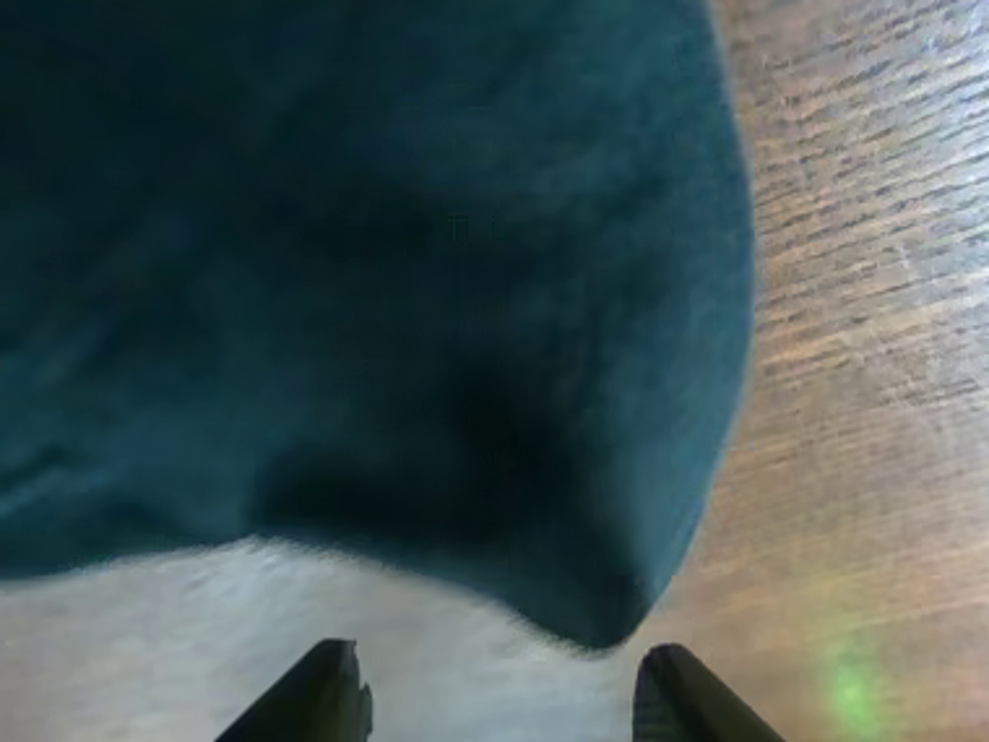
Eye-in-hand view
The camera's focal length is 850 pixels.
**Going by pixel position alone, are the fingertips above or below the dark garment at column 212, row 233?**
below

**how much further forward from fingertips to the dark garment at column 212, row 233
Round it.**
about 3 cm

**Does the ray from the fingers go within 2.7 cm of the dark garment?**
no

